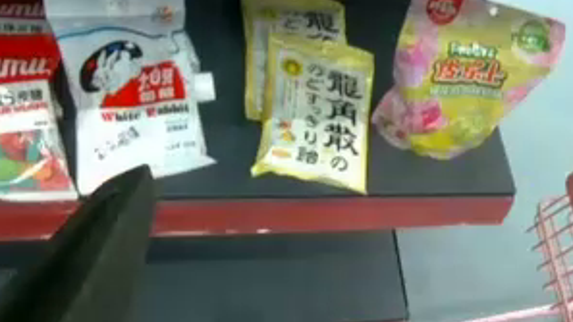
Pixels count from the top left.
- What distance is there between the spot at pixel (141, 74) and the spot at pixel (238, 290)?
A: 142.8cm
B: 26.8cm
C: 81.7cm
D: 46.8cm
- D
- How far away does the spot at pixel (145, 51) sit from the point where this was shot?
A: 68.8cm
B: 146.5cm
- A
- What's the distance to the spot at pixel (533, 108) from the camera position?
A: 354.5cm
B: 153.6cm
C: 233.3cm
D: 538.7cm
- B
- What's the camera depth reading for the spot at pixel (284, 132)?
A: 49.5cm
B: 70.5cm
C: 34.7cm
- B
- I want the depth gap: how far behind the spot at pixel (141, 74) is the spot at pixel (381, 249)?
A: 22.6cm
B: 42.8cm
C: 81.2cm
D: 154.1cm
- B
- Range to the spot at pixel (390, 278)?
A: 50.2cm
B: 23.2cm
C: 108.9cm
- C
